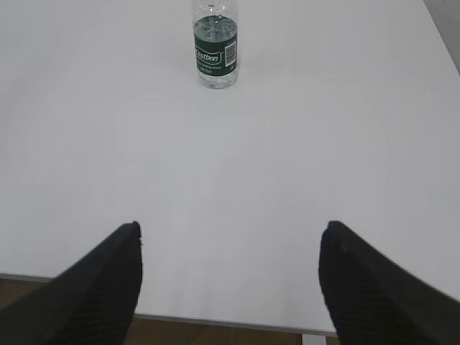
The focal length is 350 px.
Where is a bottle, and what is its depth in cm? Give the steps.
Pixel: (214, 16)
Endpoints: (195, 44), (237, 43)
Span in the image = sqrt((237 - 195)^2 + (44 - 43)^2) = 42 px
Actual span ≈ 5.4 cm
Depth = focal length * actual span / span in the image = 350 * 5.4 / 42 = 45.0 cm
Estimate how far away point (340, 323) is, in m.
0.099
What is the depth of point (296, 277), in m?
0.340
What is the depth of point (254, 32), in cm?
58.8
